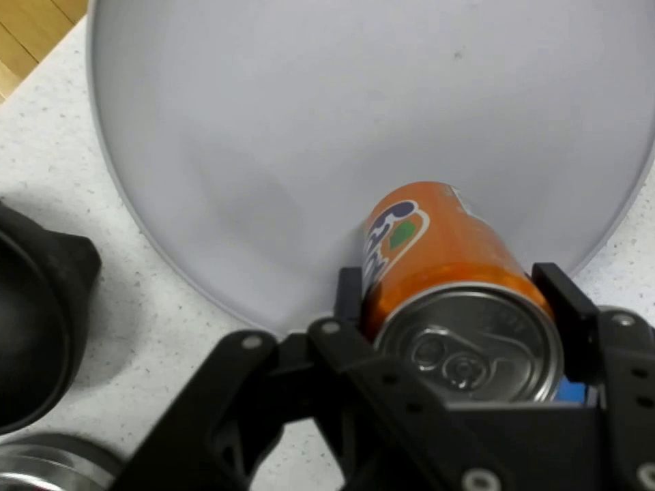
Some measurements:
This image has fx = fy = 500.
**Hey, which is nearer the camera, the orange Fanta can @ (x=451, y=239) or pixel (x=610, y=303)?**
the orange Fanta can @ (x=451, y=239)

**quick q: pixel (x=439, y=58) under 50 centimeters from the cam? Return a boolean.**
true

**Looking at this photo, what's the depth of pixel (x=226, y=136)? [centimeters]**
about 25.1 centimeters

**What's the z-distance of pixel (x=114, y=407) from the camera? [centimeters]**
about 31.3 centimeters

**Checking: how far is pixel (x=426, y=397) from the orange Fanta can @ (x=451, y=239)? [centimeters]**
about 7.2 centimeters

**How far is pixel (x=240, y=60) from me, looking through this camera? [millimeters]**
about 240 millimeters

